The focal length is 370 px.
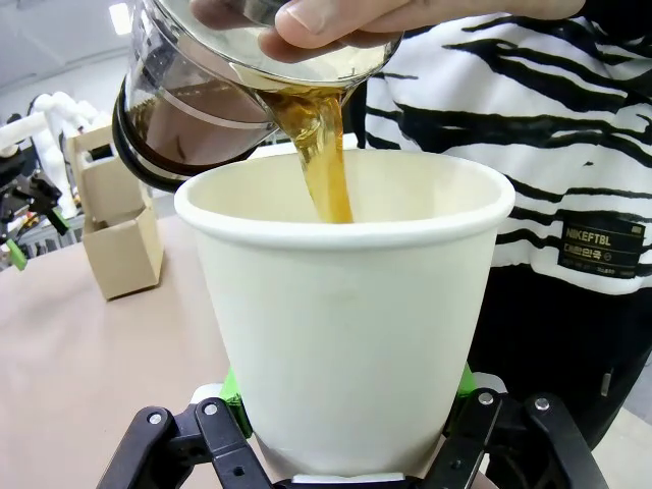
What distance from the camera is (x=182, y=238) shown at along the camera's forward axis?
0.64 metres

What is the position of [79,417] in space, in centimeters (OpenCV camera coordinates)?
(-20.6, 13.7, 24.0)

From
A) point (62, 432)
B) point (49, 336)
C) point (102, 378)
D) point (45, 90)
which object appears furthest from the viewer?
point (45, 90)

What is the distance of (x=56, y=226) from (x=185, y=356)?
294mm

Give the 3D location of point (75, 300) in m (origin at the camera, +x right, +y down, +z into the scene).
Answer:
(-0.364, 0.069, 0.452)

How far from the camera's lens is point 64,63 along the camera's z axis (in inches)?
165.58

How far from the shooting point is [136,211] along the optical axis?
1.672 feet

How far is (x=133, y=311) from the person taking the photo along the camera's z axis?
0.41 m

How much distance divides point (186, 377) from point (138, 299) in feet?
0.65

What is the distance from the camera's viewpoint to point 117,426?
0.23m

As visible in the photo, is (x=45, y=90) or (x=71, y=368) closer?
(x=71, y=368)

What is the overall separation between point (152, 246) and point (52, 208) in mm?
160

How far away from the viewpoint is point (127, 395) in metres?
0.27

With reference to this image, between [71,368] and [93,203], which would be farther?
[93,203]

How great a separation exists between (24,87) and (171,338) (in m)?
6.78

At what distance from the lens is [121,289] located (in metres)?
0.44

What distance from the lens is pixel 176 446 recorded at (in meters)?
0.09

